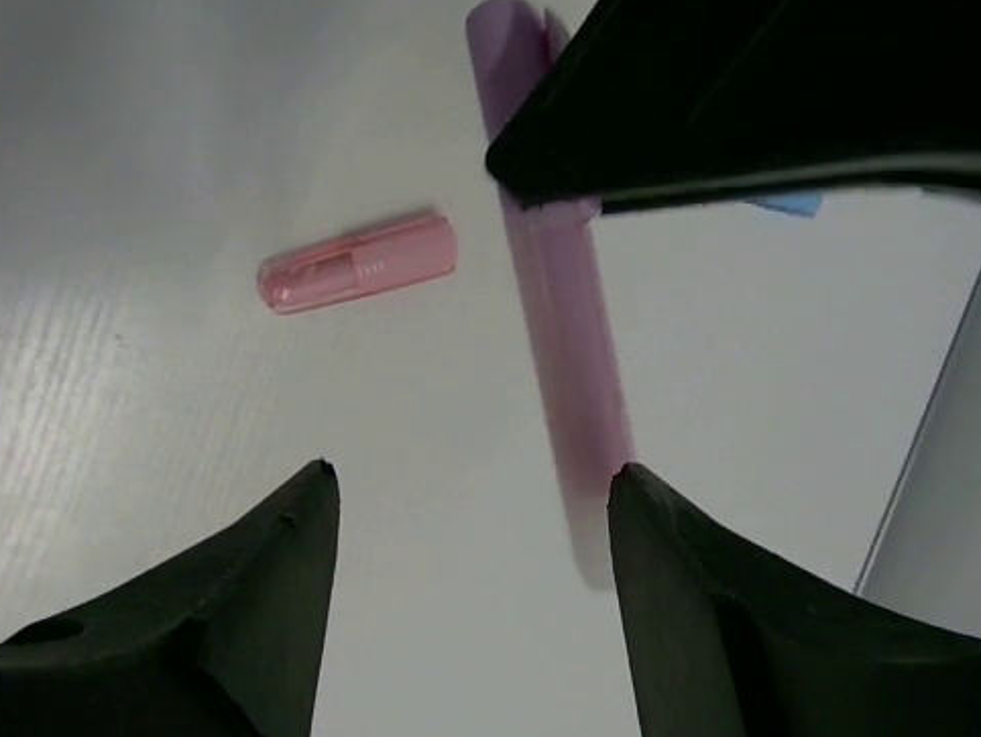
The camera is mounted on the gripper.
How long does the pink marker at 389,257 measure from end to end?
It comes to about 85 mm.
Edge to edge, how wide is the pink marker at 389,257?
Roughly 26 mm.
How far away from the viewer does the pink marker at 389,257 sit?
332 mm or so.
